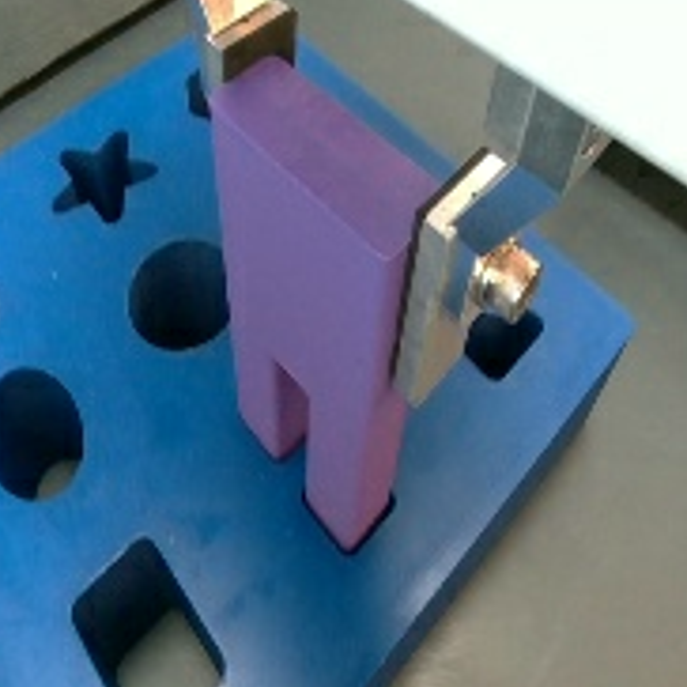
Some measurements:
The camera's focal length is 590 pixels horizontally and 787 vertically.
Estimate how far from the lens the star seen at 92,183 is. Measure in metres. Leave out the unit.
0.267
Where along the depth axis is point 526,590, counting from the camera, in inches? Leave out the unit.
8.9
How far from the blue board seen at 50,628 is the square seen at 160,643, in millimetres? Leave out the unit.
55
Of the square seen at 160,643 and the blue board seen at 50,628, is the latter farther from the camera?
No.
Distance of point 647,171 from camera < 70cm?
Yes.
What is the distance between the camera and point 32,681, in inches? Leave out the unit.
6.0
